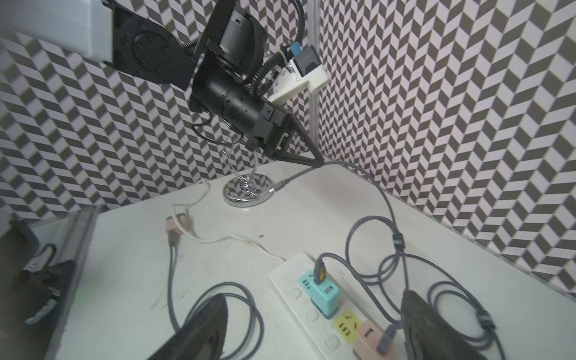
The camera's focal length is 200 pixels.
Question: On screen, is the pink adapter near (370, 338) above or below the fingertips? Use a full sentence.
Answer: In the image, the pink adapter near (370, 338) is below the fingertips.

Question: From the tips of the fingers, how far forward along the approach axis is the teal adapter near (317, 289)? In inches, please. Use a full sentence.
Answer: The fingertips would draw even with the teal adapter near (317, 289) after a forward move of 5.0 inches.

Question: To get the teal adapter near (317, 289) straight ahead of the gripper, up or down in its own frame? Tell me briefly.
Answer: Shift down.

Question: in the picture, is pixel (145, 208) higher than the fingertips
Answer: Yes.

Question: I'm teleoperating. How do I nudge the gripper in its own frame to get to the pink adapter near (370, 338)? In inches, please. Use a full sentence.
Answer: Shift 3.0 inches to the right, 6.2 inches down and 2.8 inches forward.

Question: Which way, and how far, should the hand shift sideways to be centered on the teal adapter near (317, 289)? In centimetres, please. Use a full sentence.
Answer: The TCP must translate sideways to align with the teal adapter near (317, 289), by 1.9 centimetres to the right.

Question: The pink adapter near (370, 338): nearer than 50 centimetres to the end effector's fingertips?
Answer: yes

